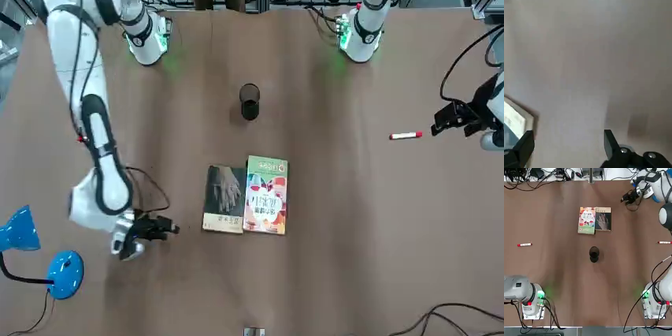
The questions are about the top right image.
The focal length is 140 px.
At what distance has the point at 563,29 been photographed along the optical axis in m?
0.229

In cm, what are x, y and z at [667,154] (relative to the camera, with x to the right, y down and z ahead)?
(7.9, 7.1, 14.0)

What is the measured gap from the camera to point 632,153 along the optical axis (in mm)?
99

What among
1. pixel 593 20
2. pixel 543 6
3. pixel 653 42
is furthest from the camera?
pixel 543 6

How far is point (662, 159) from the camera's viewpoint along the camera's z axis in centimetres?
9.2

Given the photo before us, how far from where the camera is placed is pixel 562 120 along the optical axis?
22.1 centimetres

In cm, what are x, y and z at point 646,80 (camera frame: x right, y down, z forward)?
(6.4, -0.4, 15.4)

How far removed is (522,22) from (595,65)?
0.232 metres

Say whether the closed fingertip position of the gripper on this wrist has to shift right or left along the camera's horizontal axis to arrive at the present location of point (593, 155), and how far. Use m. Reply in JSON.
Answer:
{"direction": "right", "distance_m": 0.029}

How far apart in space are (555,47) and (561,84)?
69mm

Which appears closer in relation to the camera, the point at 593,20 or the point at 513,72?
the point at 593,20

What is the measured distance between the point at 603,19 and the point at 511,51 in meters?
0.256

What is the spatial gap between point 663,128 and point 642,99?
3.5 cm

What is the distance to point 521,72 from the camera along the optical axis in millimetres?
298

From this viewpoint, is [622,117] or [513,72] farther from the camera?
[513,72]

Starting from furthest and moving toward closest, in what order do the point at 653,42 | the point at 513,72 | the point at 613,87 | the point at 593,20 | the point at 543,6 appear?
the point at 513,72
the point at 543,6
the point at 593,20
the point at 613,87
the point at 653,42

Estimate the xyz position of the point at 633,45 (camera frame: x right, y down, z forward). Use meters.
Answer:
(0.053, -0.046, 0.164)

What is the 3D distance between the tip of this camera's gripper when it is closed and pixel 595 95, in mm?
61

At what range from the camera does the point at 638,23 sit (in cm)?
16.2

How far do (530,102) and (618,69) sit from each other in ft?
0.646

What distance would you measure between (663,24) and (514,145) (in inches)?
12.83

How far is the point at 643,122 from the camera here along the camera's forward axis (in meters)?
0.154

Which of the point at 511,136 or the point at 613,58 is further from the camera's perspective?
the point at 511,136

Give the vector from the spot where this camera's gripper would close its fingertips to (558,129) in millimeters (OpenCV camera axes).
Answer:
(-30, 23, 71)

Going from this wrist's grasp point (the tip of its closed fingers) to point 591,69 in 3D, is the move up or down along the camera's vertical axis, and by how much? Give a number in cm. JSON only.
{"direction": "up", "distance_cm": 7.6}

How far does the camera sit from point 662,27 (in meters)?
0.149

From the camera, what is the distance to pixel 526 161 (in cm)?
12.1
